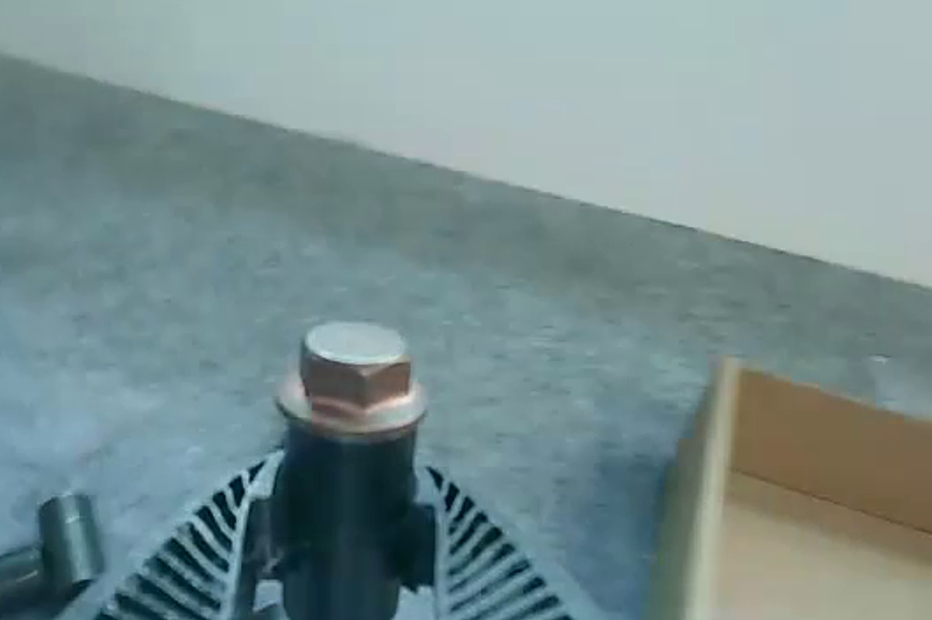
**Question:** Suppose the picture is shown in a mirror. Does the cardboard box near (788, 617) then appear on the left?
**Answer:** yes

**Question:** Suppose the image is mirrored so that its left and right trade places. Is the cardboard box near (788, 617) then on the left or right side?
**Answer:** left

